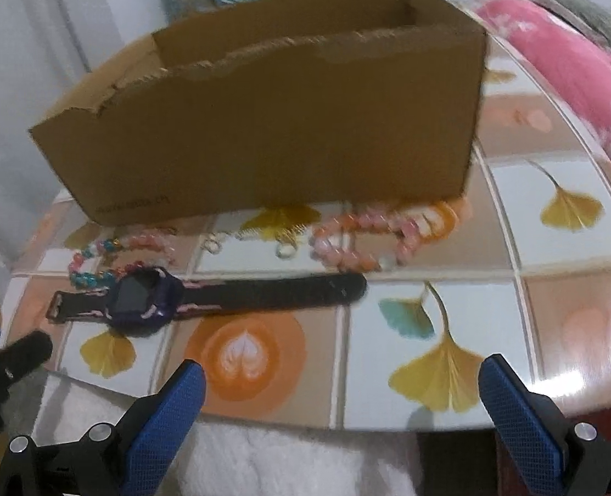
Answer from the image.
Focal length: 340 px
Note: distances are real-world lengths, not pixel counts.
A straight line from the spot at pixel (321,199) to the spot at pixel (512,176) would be 5.0 inches long.
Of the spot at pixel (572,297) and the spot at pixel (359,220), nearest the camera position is the spot at pixel (572,297).
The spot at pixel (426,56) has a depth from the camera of 4.5 inches.
